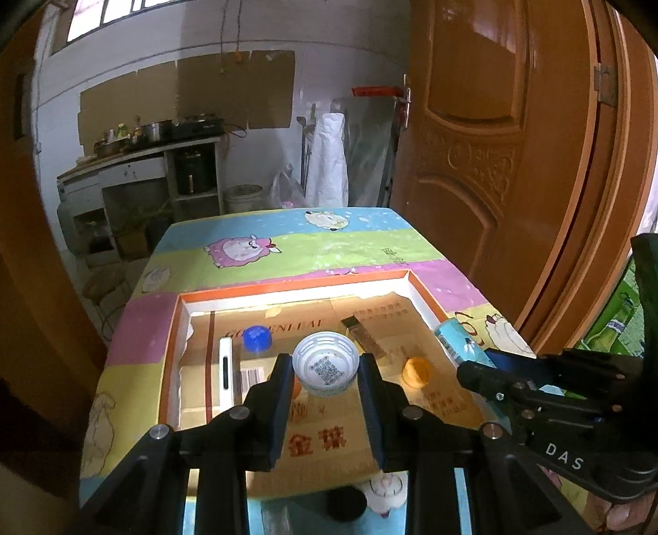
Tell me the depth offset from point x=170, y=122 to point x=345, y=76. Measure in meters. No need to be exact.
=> Around 0.4 meters.
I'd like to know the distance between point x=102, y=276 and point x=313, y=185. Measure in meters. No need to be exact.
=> Around 1.2 meters.
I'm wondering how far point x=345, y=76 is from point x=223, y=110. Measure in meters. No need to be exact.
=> Around 1.0 meters.
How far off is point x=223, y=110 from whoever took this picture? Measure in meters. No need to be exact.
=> Around 1.7 meters.
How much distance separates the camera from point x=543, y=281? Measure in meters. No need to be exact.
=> Around 0.5 meters.
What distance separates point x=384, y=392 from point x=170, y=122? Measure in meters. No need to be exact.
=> Around 1.9 meters.
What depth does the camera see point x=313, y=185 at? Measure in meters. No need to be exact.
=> Around 1.5 meters.
